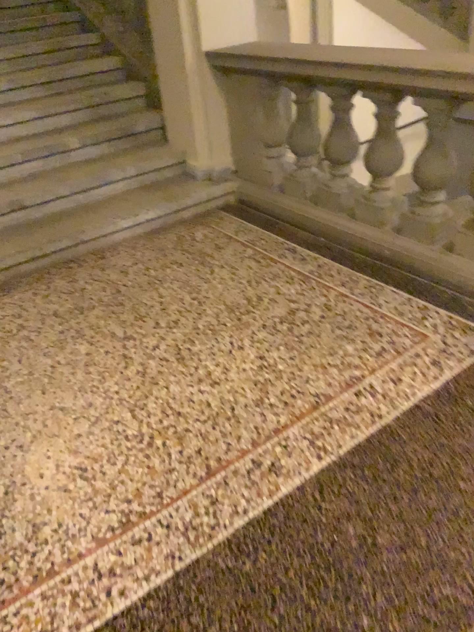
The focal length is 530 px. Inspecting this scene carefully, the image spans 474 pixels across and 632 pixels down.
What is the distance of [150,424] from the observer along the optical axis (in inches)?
68.7

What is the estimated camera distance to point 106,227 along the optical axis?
2.88 m

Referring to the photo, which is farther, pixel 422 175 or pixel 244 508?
pixel 422 175

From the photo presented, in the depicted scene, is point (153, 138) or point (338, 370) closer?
point (338, 370)

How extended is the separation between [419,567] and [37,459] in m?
1.14

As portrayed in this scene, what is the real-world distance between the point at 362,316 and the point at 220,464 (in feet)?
3.03

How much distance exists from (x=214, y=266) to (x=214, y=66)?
46.6 inches

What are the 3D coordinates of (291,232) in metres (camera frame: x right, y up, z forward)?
(0.31, 0.43, 2.92)

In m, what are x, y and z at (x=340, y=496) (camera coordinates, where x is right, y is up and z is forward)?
(0.29, -0.51, 1.44)

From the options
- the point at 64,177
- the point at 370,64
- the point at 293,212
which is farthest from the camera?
the point at 64,177

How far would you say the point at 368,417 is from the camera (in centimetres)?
168

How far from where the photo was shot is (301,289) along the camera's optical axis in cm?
239

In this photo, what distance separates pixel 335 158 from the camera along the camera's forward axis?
8.47 ft

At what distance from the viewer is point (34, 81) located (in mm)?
3664

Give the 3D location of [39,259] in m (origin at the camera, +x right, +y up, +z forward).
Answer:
(-1.01, 0.26, 2.72)

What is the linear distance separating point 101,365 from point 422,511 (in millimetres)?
1246

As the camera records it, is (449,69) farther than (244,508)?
Yes

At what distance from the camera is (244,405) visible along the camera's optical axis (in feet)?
5.85

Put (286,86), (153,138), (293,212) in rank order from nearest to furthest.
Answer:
(286,86) → (293,212) → (153,138)

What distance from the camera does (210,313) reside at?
2.28 meters

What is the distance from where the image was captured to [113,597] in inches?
49.5

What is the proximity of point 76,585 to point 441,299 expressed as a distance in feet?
5.59

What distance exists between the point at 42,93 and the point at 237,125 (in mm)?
1477
